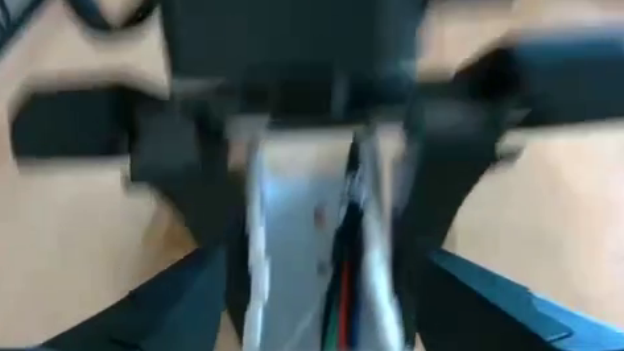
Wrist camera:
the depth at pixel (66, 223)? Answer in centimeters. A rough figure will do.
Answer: 19
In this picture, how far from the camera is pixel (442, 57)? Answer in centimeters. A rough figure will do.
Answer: 26
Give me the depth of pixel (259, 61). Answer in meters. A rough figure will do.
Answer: 0.08
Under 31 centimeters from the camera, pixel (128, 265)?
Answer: yes
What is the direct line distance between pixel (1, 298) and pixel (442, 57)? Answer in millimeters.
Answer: 255
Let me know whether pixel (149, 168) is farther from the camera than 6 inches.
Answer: no
